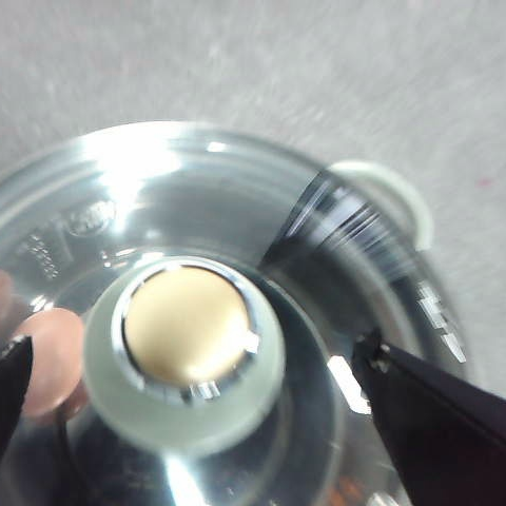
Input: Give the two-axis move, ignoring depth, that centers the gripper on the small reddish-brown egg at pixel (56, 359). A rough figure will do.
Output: 8 cm left, then 8 cm down
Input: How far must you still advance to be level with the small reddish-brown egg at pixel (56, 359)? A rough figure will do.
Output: about 11 cm
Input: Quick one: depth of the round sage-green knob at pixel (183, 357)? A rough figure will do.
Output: about 15 cm
